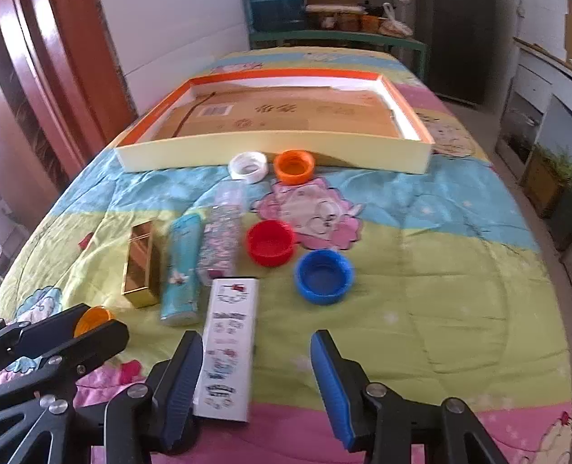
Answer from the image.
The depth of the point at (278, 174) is 22.3 cm.
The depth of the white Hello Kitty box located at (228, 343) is 12.6 cm.
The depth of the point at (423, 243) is 17.7 cm.
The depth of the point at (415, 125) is 24.6 cm.
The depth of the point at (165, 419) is 6.2 cm.
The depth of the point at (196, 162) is 24.9 cm.
